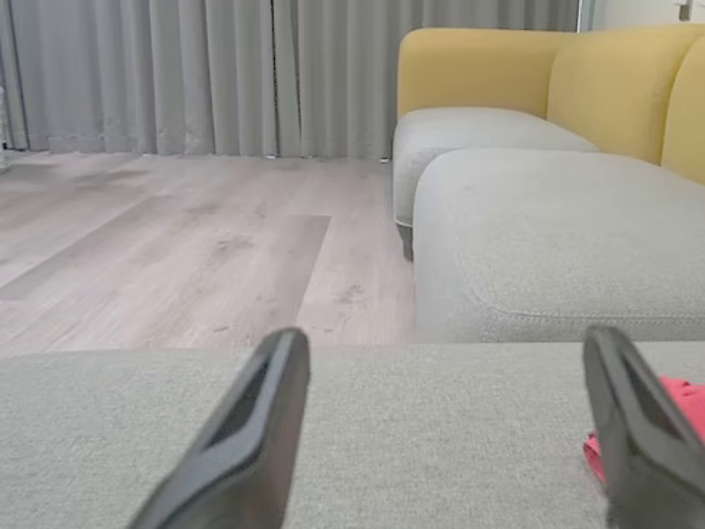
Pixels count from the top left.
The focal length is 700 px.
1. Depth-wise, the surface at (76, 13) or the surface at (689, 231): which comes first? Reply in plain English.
I'd say the surface at (689, 231).
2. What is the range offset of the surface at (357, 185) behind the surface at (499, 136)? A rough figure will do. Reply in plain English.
It's 1.18 m farther away.
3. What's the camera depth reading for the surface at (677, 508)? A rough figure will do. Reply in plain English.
About 0.07 m.
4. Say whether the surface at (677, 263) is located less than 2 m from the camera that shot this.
yes
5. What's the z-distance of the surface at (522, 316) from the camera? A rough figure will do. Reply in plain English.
0.68 m or so.
